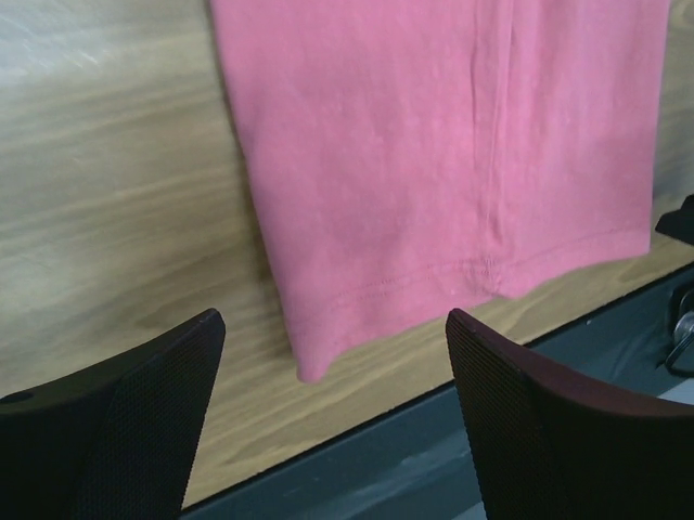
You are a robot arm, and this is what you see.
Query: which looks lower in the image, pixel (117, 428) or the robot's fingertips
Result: Pixel (117, 428) is lower in the image.
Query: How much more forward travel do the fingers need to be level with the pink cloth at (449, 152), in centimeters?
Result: That'd be 10.1 centimeters.
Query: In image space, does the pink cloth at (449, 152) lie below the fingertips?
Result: No.
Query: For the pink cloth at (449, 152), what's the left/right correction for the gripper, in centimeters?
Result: I'd say 5.7 centimeters to the right.
